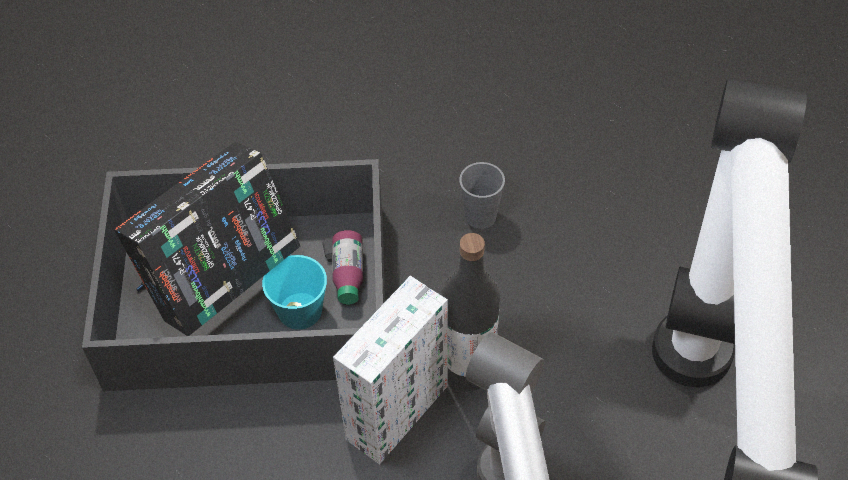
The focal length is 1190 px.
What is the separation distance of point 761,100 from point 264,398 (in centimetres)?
77.6

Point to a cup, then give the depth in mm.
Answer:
(481, 193), 1837 mm

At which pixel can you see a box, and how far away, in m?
(209, 237), 1.597 m

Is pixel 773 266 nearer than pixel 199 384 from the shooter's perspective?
Yes

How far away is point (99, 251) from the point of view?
1671mm

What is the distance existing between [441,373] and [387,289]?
0.655ft

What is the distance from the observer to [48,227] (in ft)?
6.061

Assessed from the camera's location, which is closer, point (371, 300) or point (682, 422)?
point (682, 422)

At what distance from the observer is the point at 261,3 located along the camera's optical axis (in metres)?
2.133

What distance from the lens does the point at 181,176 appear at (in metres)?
1.757

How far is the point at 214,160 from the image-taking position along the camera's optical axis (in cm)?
162.9

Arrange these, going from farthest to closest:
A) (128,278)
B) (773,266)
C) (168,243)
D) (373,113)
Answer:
(373,113) > (128,278) > (168,243) > (773,266)

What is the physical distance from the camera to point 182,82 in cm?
202.3

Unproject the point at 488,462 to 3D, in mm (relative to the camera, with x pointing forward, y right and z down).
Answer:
(1566, 85, 292)

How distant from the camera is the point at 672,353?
1.658 meters

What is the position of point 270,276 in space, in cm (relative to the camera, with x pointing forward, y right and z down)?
(170.3, -21.9, 5.2)

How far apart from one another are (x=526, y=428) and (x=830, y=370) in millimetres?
620

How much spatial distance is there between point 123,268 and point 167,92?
14.37 inches

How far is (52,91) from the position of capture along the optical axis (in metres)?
2.016
